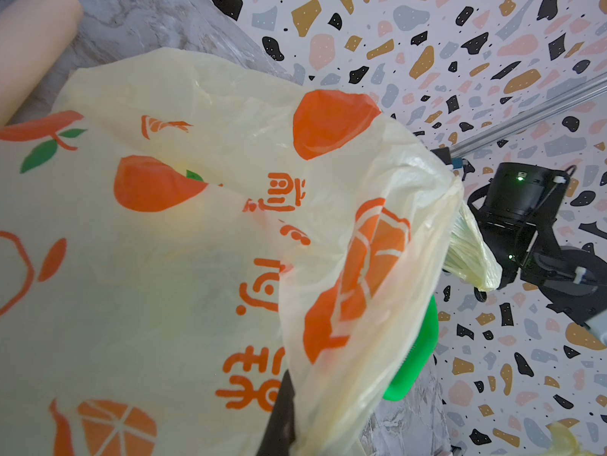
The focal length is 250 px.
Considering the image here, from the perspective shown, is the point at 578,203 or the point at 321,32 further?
the point at 578,203

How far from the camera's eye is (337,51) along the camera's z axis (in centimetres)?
48.6

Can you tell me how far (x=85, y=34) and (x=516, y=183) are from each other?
1.509ft

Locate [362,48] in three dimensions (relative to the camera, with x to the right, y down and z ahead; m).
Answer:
(0.109, -0.308, 0.487)

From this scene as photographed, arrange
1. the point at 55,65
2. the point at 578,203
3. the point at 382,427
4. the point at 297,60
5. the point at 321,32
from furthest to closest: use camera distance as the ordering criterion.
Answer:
1. the point at 578,203
2. the point at 297,60
3. the point at 321,32
4. the point at 382,427
5. the point at 55,65

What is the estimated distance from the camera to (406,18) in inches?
17.63

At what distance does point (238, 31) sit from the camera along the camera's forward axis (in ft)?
1.34

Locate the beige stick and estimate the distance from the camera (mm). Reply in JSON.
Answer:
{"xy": [3, 59], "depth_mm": 171}

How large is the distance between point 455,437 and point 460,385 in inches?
4.98

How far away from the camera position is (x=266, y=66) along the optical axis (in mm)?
437

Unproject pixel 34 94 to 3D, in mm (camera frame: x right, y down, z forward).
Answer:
(-205, -95, 199)

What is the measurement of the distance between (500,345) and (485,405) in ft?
0.48

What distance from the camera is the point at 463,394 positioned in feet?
2.16

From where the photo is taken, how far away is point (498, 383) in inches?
24.35

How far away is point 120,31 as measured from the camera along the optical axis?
0.27 m

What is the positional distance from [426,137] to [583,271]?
0.54 m

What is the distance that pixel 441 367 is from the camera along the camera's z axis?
0.70 meters

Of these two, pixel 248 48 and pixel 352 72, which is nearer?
pixel 248 48
